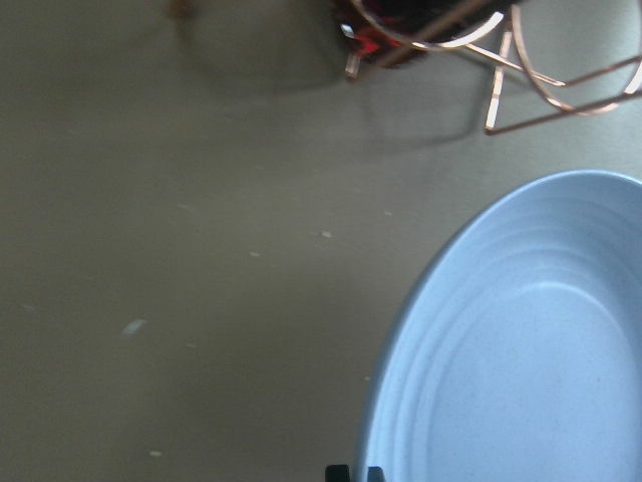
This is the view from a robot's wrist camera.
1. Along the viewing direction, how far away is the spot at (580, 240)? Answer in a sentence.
The camera is separated from the spot at (580, 240) by 8.0 inches.
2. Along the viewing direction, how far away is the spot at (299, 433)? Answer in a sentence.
The camera is separated from the spot at (299, 433) by 9.4 inches.
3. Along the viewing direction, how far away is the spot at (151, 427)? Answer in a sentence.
The camera is separated from the spot at (151, 427) by 8.4 inches.
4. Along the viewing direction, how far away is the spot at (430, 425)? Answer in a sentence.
The camera is separated from the spot at (430, 425) by 7.1 inches.
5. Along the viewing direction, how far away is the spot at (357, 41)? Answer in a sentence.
The camera is separated from the spot at (357, 41) by 9.0 inches.
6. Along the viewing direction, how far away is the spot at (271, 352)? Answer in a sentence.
The camera is separated from the spot at (271, 352) by 9.1 inches.
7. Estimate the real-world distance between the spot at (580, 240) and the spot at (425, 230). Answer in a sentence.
The 3D distance between the spot at (580, 240) and the spot at (425, 230) comes to 3.1 inches.
